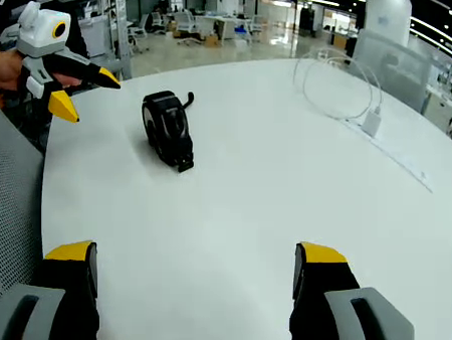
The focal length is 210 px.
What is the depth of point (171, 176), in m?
0.272
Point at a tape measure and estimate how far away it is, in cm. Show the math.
Location: (168, 128)
Edge pixels: (167, 91), (167, 165)
Span in pixels = 165 − 91 = 74 px
True span ≈ 10.1 cm
Distance from the camera = focal length × true span / span in pixels = 210 × 10.1 / 74 = 28.7 cm
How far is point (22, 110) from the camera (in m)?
0.844
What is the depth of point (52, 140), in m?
0.344
